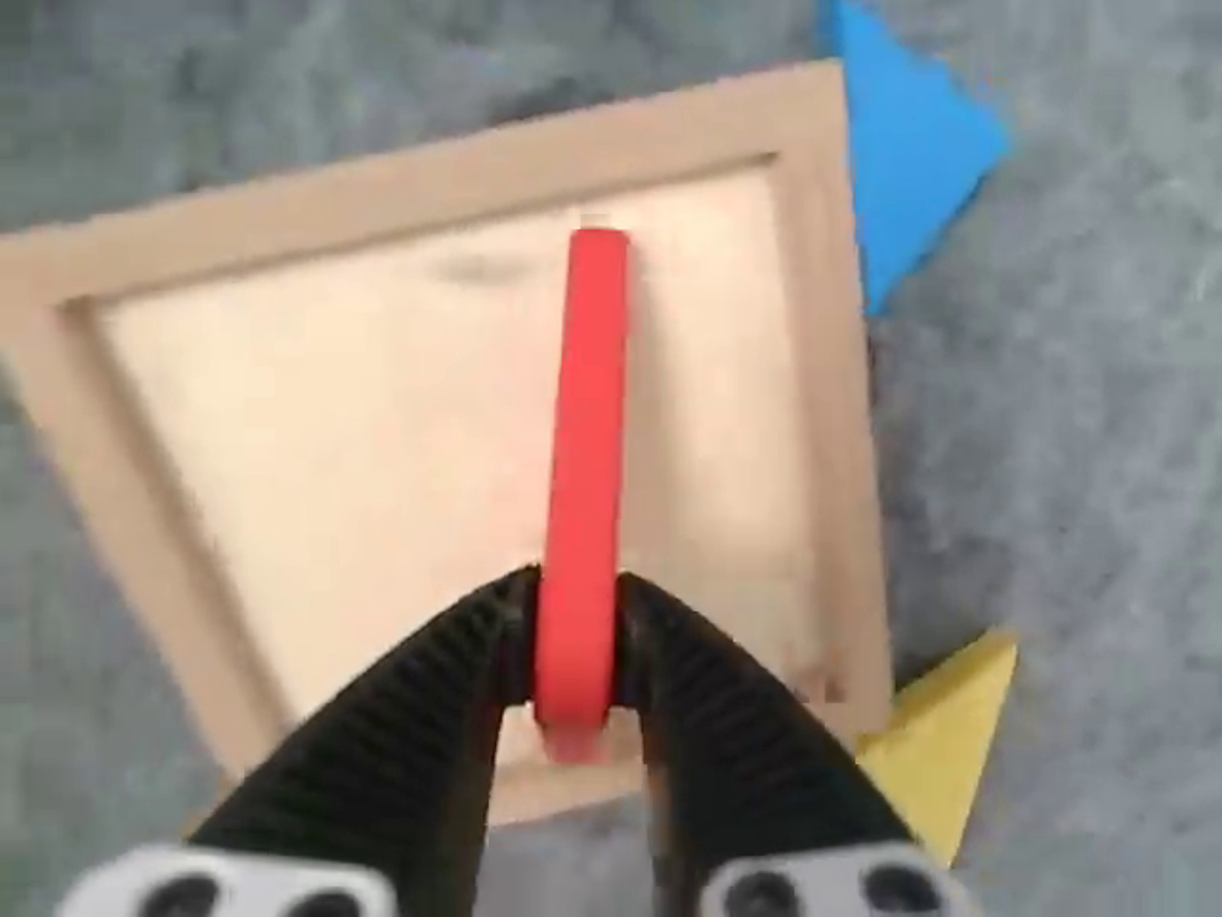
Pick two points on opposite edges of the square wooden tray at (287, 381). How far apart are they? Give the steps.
Real size: about 12.7 cm
Opposite edges: (57, 466), (865, 397)
Size in pixels = sqrt((865 - 57)^2 + (466 - 397)^2) = 811 px
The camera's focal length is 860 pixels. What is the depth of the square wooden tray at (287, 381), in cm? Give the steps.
Depth = focal length * real size / size in pixels = 860 * 12.7 / 811 = 13.5 cm
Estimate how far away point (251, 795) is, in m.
0.084
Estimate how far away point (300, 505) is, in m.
0.143
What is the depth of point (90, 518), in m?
0.132
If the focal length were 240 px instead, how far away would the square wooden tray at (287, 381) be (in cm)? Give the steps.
Depth = focal length * real size / size in pixels = 240 * 12.7 / 811 = 3.8 cm
